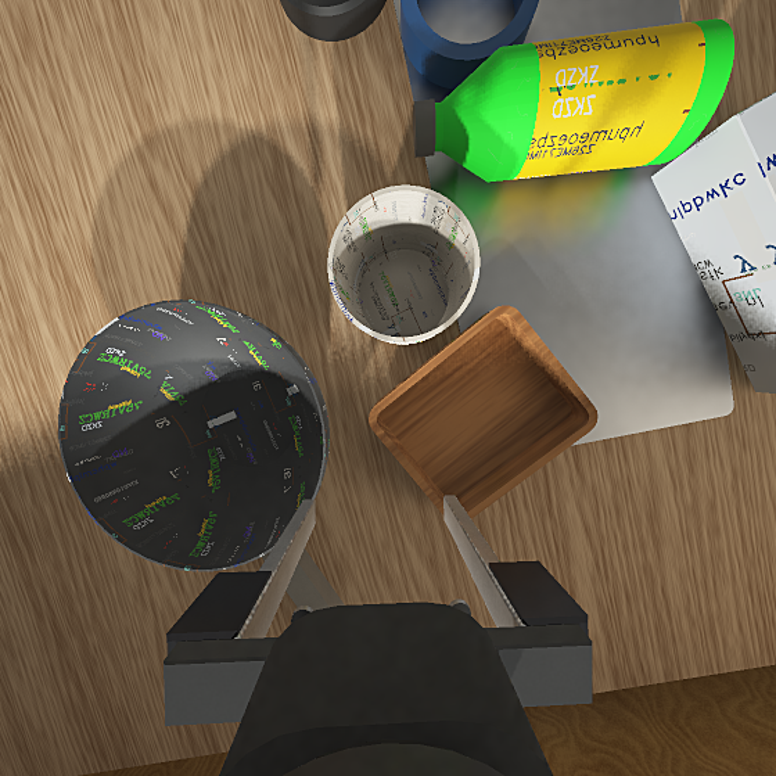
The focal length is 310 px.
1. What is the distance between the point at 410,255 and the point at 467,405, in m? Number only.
0.130
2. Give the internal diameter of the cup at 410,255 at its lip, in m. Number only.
0.079
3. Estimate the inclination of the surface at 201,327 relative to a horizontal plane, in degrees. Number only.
60
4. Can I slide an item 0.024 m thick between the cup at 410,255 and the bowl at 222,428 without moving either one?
Yes
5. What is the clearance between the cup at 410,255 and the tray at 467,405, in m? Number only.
0.013
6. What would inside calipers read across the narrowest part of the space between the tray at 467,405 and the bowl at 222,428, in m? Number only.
0.031
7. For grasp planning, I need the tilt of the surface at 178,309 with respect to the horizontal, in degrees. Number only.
81
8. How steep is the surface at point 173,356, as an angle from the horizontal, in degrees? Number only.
52
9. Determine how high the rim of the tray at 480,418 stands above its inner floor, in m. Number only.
0.026
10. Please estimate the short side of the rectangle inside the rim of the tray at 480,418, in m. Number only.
0.103
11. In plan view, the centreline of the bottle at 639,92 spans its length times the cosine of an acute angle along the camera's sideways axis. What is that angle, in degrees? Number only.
4
